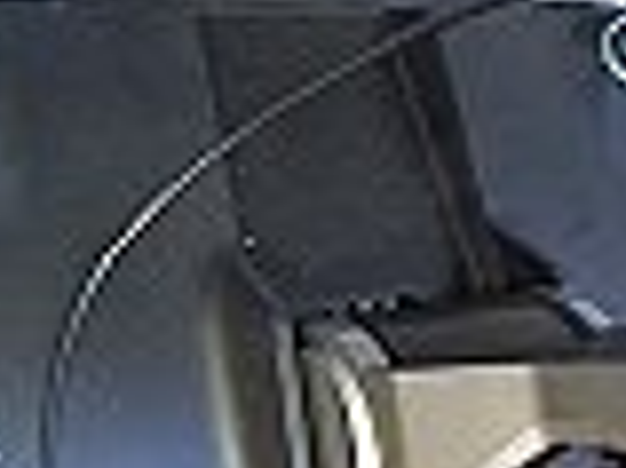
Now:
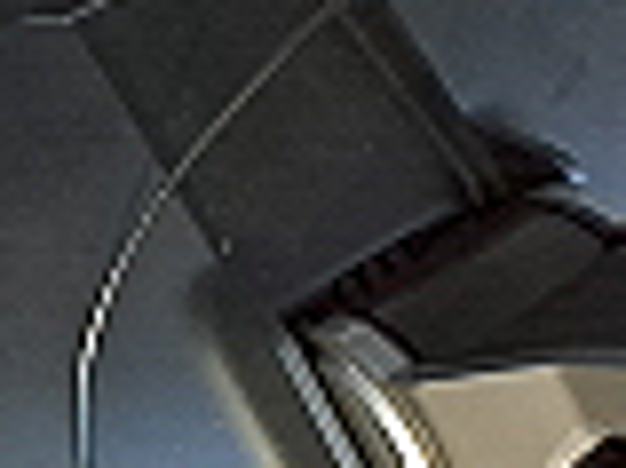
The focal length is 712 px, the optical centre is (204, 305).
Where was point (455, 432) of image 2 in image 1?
[416, 422]
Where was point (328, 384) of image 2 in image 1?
[307, 373]
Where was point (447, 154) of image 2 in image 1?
[462, 244]
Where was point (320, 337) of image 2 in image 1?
[315, 330]
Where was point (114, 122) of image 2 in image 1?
[197, 95]
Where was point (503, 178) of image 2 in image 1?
[504, 277]
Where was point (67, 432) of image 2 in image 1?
[56, 330]
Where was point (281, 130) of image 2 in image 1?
[329, 168]
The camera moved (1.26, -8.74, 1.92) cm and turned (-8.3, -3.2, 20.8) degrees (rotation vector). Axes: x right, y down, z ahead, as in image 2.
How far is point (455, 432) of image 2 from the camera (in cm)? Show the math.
In image 1: (416, 422)
Lens distortion: small
Without the rotation = (416, 422) rotated by (8.3, 3.2, -20.8) degrees = (468, 230)
Parallax in y = 230 - 432 = -202 px
Pixels from centre = 230 - 305 = -75 px
Depth = (focal length · move down - pixels from centre · move ahead) / parallax = (712 · (-8.74) - (-75) · 1.92) / (-202) = (-6222.88 - (-144)) / (-202) = -6078.88 / (-202) = 30.1 cm
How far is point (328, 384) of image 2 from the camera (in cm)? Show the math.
In image 1: (307, 373)
Lens distortion: small
Without the rotation = (307, 373) rotated by (8.3, 3.2, -20.8) degrees = (346, 223)
Parallax in y = 223 - 384 = -161 px
Pixels from centre = 223 - 305 = -82 px
Depth = (focal length · move down - pixels from centre · move ahead) / parallax = (712 · (-8.74) - (-82) · 1.92) / (-161) = (-6222.88 - (-157.44)) / (-161) = -6065.44 / (-161) = 37.7 cm
